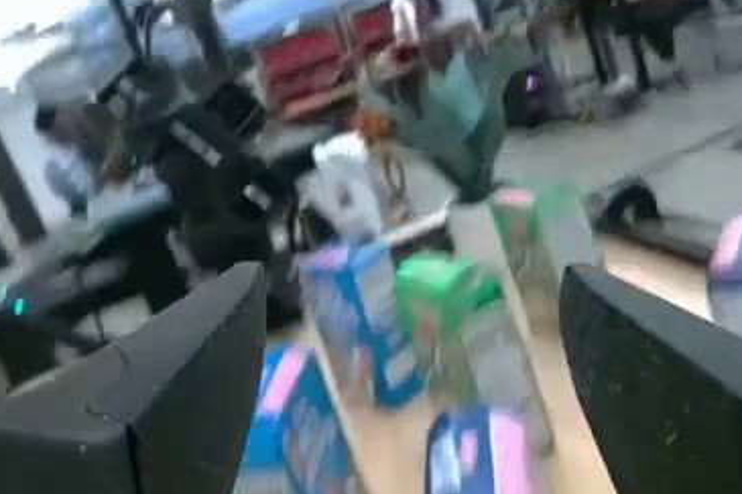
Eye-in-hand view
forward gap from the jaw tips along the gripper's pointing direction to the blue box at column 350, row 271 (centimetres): 34
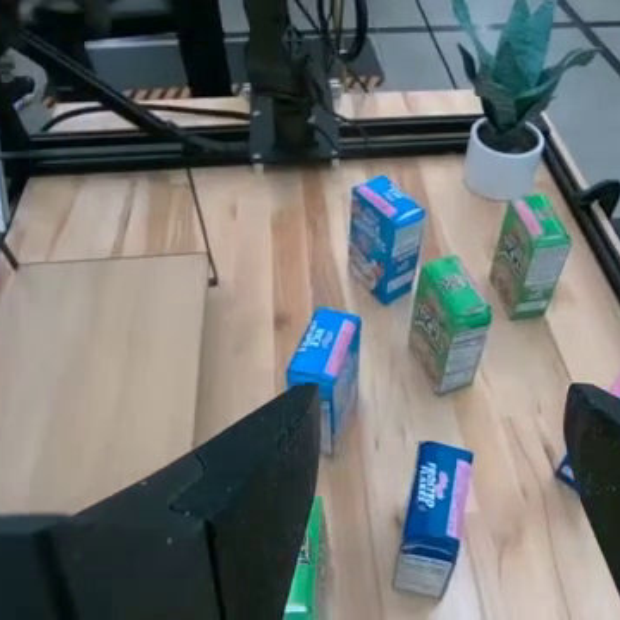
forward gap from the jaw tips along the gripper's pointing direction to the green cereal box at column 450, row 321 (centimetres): 36
